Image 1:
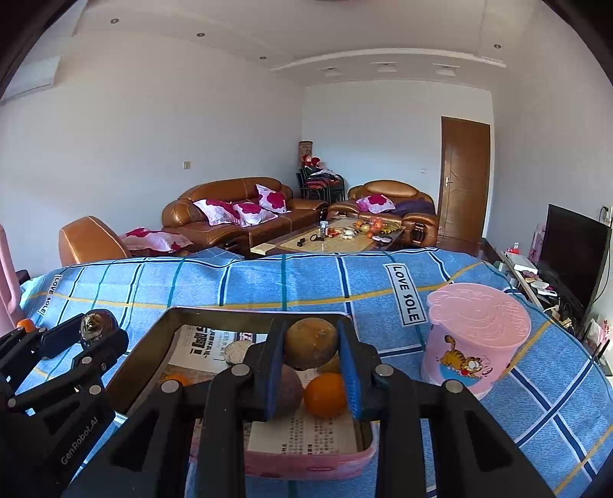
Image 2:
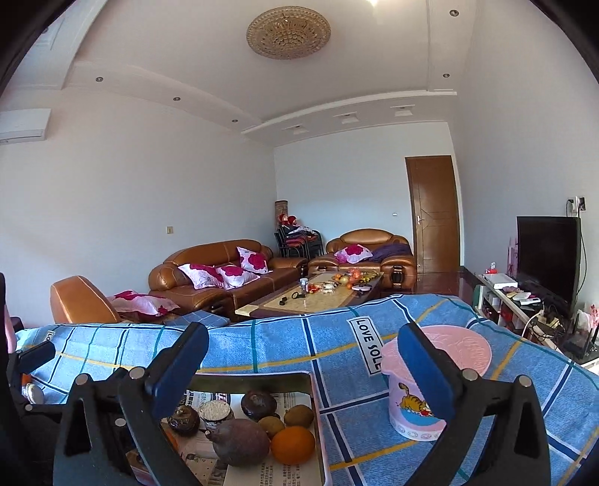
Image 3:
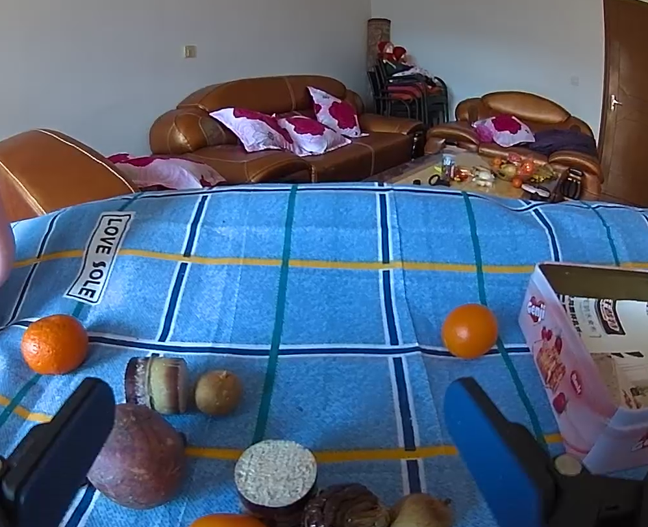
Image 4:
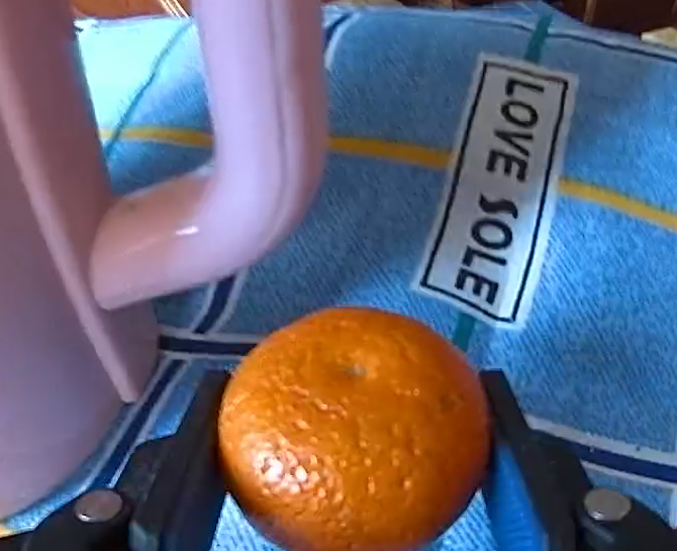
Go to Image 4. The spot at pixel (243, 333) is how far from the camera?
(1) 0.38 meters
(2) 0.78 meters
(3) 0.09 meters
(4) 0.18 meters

4

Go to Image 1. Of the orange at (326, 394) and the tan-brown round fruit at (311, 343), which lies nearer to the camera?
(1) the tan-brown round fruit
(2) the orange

1

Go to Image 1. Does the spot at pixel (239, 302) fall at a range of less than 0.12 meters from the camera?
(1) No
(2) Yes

1

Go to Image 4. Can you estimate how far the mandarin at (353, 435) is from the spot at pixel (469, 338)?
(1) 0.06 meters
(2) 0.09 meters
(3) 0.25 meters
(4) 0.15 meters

2

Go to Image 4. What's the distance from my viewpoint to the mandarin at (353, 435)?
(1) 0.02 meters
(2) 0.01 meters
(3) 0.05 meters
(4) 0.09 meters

4

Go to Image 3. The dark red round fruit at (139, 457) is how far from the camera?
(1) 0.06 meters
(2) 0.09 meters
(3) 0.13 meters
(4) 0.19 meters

3

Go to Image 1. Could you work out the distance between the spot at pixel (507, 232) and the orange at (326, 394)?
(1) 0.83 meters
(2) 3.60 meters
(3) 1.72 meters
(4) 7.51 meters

2

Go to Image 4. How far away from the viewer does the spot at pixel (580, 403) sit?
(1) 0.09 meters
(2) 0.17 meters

2

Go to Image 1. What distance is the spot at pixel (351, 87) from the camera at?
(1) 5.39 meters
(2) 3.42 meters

2

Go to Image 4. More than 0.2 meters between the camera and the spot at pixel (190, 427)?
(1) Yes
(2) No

2

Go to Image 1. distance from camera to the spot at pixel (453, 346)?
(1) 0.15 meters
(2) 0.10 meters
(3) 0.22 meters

1

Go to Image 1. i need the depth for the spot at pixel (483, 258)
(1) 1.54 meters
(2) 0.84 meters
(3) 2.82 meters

3

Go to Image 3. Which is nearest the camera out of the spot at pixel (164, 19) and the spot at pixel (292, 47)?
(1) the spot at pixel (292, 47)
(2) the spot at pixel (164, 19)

2

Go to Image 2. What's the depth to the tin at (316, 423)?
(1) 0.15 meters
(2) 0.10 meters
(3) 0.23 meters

1

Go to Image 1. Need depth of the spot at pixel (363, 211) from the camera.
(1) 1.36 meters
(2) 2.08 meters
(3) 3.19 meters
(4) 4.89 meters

3

